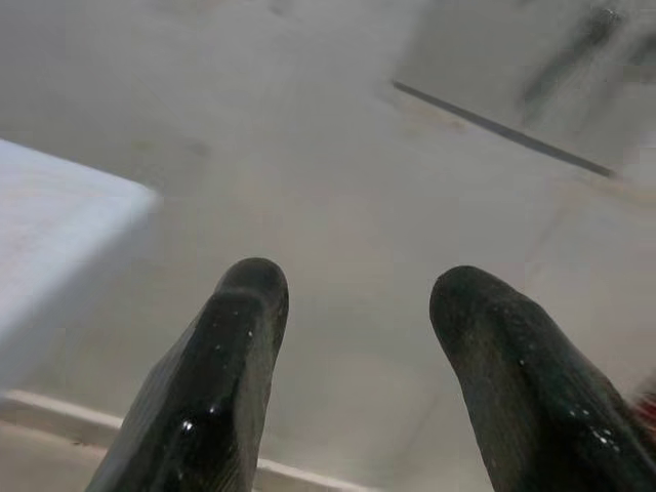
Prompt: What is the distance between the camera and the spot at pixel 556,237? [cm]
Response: 57.8 cm

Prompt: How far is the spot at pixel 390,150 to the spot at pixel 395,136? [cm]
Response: 1.8 cm

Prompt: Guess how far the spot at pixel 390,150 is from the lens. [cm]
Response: 53.7 cm

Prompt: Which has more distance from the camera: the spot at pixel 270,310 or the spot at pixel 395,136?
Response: The spot at pixel 395,136

